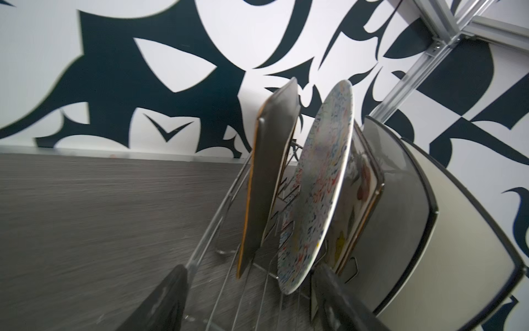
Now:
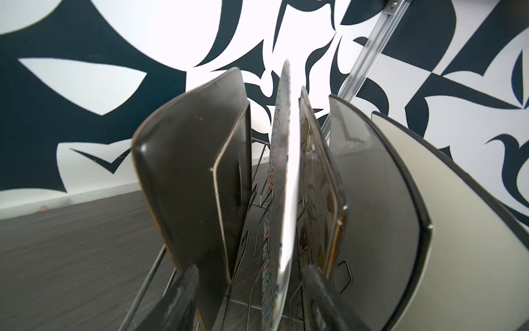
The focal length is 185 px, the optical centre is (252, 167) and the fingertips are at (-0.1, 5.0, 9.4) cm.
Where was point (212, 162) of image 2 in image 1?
[285, 142]
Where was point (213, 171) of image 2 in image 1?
[284, 149]
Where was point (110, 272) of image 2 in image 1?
[161, 217]
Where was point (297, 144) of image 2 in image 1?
[349, 144]
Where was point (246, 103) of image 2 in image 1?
[299, 108]
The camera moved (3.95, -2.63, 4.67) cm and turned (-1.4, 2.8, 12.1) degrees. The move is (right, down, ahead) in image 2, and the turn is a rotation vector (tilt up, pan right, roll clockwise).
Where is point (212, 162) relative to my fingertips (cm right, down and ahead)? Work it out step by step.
Match in image 1: (285, 142)
Lens distortion: small
Without the rotation = (285, 142) rotated by (1.4, -2.8, -12.1) degrees = (270, 132)
Parallax in x = 270 - 212 = 58 px
Pixels from centre = 270 - 252 = 18 px
Depth = (focal length × move right - pixels from centre × move ahead) / parallax = (185 × 3.95 - 18 × 4.67) / 58 = (730.75 - 84.06) / 58 = 646.69 / 58 = 11.1 cm
Right of the camera = (x - centre x) × depth / focal length = (212 - 252) × 11.1 / 185 = -2.4 cm
Down from the camera = (y - centre y) × depth / focal length = (162 - 167) × 11.1 / 185 = -0.3 cm
Offset = (right, down, depth) - fingertips = (-2.4, -0.3, 11.1) - (-0.1, 5.0, 9.4) = (-2.3, -5.3, 1.7) cm
Is that point where the fingertips would close? no
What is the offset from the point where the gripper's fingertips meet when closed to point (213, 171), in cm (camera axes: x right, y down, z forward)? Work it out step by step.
Match in image 1: (284, 149)
Lens distortion: small
Without the rotation = (284, 149) rotated by (1.4, -2.8, -12.1) degrees = (270, 139)
Parallax in x = 270 - 213 = 57 px
Pixels from centre = 270 - 252 = 18 px
Depth = (focal length × move right - pixels from centre × move ahead) / parallax = (185 × 3.95 - 18 × 4.67) / 57 = (730.75 - 84.06) / 57 = 646.69 / 57 = 11.3 cm
Right of the camera = (x - centre x) × depth / focal length = (213 - 252) × 11.3 / 185 = -2.4 cm
Down from the camera = (y - centre y) × depth / focal length = (171 - 167) × 11.3 / 185 = 0.2 cm
Offset = (right, down, depth) - fingertips = (-2.4, 0.2, 11.3) - (-0.1, 5.0, 9.4) = (-2.3, -4.8, 1.9) cm
Is that point where the fingertips would close? no
